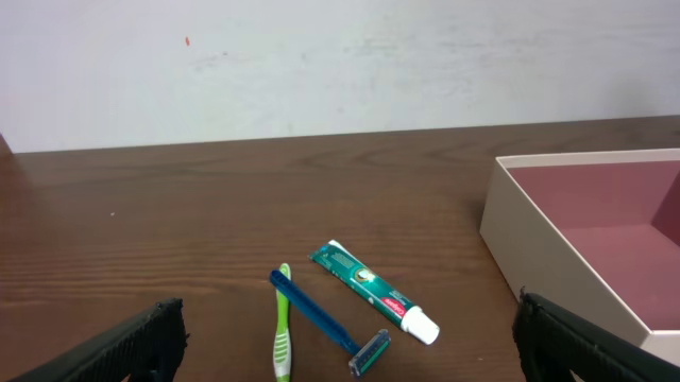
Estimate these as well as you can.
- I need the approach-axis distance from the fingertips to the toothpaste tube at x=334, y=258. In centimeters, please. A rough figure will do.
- It's 20 cm.
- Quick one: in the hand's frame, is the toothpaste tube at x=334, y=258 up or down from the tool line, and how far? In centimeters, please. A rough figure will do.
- For the arm to point straight at the toothpaste tube at x=334, y=258, its up/down shift in the gripper's own frame is 13 cm down.
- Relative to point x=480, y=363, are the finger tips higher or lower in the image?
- In the image, the finger tips appear higher than point x=480, y=363.
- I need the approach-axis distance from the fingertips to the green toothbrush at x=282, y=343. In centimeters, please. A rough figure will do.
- It's 11 cm.
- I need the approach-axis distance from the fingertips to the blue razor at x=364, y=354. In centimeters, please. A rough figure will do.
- It's 10 cm.
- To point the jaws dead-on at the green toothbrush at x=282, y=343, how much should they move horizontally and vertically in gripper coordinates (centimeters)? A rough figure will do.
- You'd move 4 cm to the left and 14 cm down.
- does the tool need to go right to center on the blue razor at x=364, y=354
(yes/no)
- Yes.
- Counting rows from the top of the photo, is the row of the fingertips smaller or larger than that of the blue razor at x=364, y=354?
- The row number is smaller for the fingertips.
